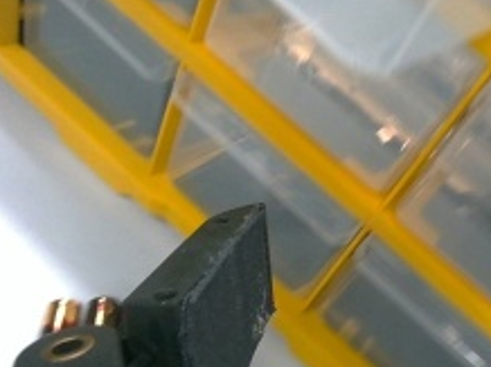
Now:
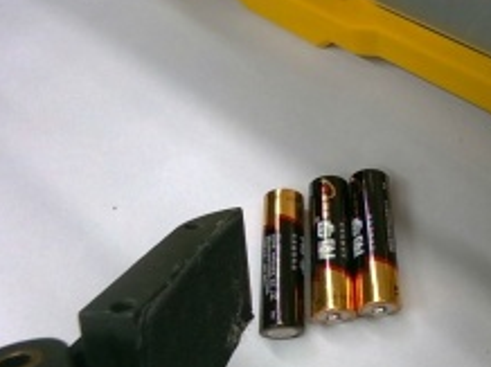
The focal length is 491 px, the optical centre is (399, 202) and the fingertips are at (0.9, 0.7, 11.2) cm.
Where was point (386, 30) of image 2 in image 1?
[175, 205]
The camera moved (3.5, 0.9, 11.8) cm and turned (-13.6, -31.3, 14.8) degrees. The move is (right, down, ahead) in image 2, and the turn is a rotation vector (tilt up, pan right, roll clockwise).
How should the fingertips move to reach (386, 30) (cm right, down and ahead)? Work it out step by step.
Match in image 1: (175, 205)
Lens distortion: small
With the camera's turn undone = (175, 205) rotated by (13.6, 31.3, -14.8) degrees = (447, 110)
Disparity in y = 110 - 30 = 80 px
Pixels from centre = 110 - 202 = -92 px
Depth = (focal length * move down - pixels from centre * move ahead) / disparity = (491 * 0.9 - (-92) * 11.8) / 80 = (441.9 - (-1085.6)) / 80 = 1527.5 / 80 = 19.1 cm
Right of the camera = (x - centre x) * depth / focal length = (386 - 399) * 19.1 / 491 = -0.5 cm
Down from the camera = (y - centre y) * depth / focal length = (30 - 202) * 19.1 / 491 = -6.7 cm
Offset = (right, down, depth) - fingertips = (-0.5, -6.7, 19.1) - (0.9, 0.7, 11.2) = (-1.4, -7.4, 7.9) cm
Between the fingers? no
